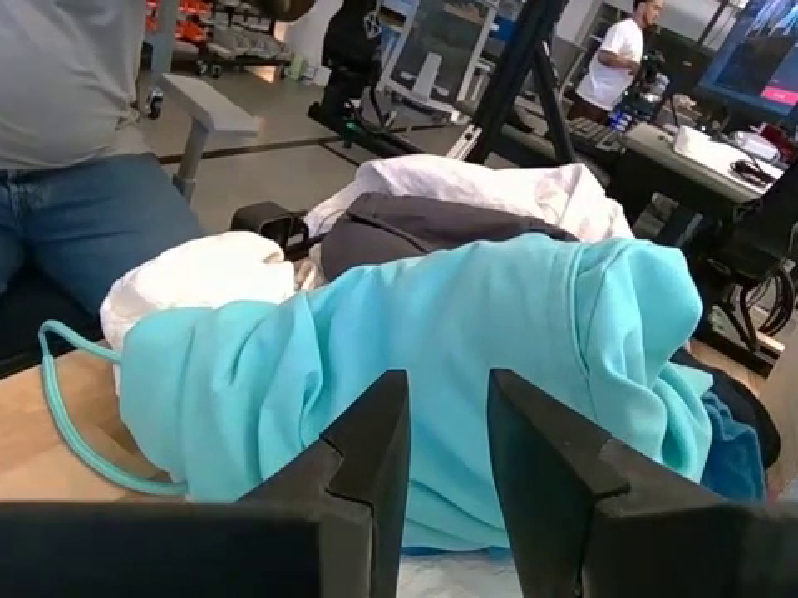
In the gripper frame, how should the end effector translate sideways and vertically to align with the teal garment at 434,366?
Move 6 millimeters to the right and 36 millimeters down.
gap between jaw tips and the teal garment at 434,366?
The gap is 91 millimeters.
